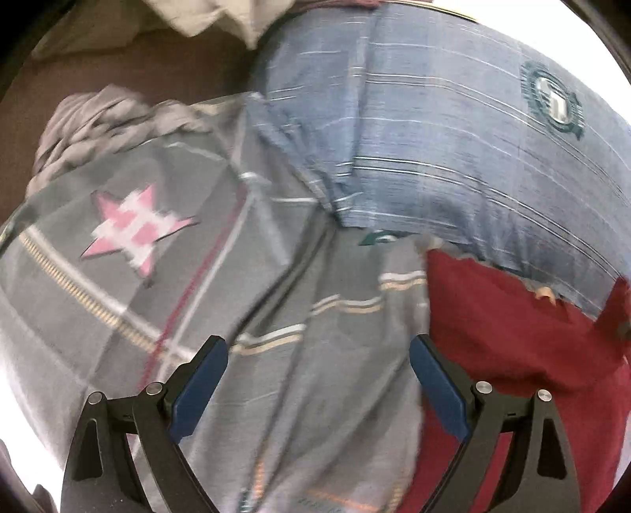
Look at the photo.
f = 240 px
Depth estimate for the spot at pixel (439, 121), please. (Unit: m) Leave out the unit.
0.299
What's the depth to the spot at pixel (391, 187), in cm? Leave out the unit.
35.2
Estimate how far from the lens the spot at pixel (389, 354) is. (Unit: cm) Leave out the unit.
19.4
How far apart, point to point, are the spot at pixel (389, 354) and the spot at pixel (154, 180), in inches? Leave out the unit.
13.3
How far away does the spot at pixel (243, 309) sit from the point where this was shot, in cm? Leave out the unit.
21.3
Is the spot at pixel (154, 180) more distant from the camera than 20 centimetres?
Yes.
